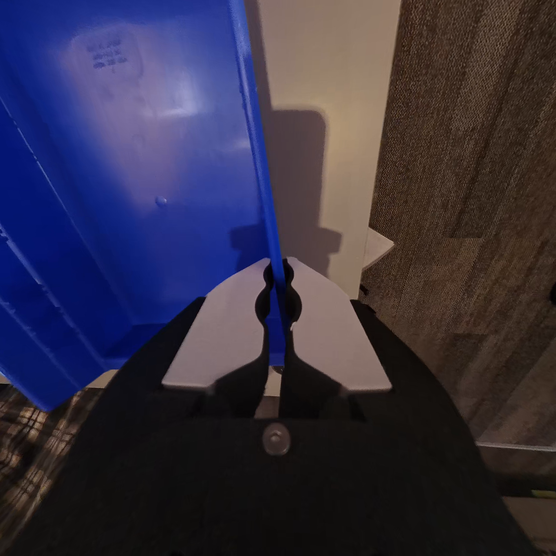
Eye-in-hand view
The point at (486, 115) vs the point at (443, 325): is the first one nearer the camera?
Yes.
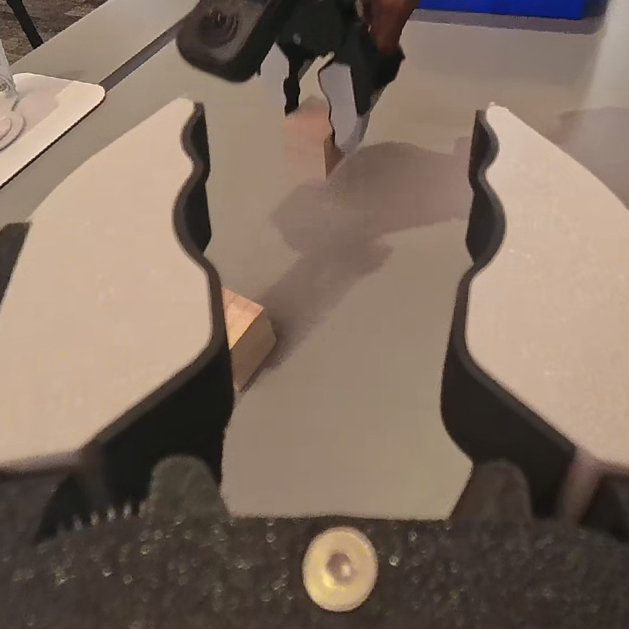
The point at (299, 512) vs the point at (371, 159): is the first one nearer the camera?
Yes.
